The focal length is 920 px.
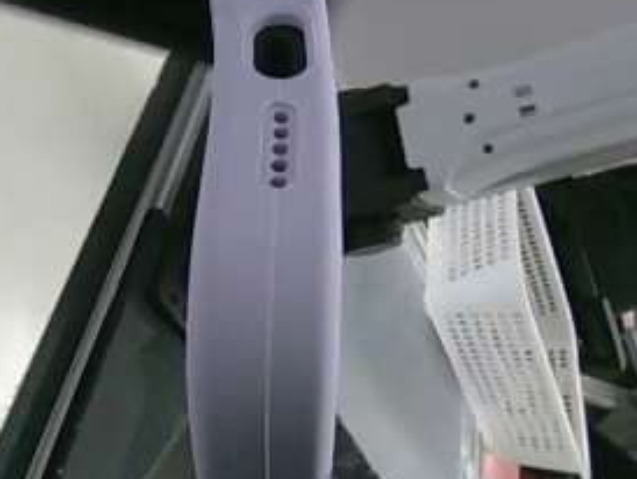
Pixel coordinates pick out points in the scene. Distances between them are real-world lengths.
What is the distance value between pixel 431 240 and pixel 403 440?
0.836 ft

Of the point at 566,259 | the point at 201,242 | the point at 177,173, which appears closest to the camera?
the point at 201,242

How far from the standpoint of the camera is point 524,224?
1095mm

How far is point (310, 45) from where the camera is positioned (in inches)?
3.73

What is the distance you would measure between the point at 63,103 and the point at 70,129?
1.4 cm

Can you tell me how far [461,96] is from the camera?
0.478 metres

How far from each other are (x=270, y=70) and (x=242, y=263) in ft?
0.098

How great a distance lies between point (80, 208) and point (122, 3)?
1.096 feet

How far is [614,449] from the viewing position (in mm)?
3076

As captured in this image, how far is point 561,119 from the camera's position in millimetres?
455

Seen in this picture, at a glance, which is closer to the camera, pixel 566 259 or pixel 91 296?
pixel 91 296

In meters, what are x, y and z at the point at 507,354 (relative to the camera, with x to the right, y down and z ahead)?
(0.185, 0.113, 0.897)

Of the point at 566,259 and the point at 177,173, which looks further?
the point at 566,259

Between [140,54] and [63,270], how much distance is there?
171mm

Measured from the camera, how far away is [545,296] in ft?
3.735

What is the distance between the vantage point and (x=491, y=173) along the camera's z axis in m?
0.473

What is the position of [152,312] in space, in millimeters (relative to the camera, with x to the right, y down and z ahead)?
(-91, 40, 495)

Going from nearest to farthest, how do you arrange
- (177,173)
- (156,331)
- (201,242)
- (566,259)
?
1. (201,242)
2. (156,331)
3. (177,173)
4. (566,259)

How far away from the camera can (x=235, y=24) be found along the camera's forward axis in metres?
0.098

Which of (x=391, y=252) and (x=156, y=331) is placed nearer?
(x=156, y=331)

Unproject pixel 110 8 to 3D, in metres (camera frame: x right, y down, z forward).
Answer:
(-0.033, -0.036, 0.145)

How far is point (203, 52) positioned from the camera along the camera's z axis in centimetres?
15.0

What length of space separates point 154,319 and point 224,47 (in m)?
0.409
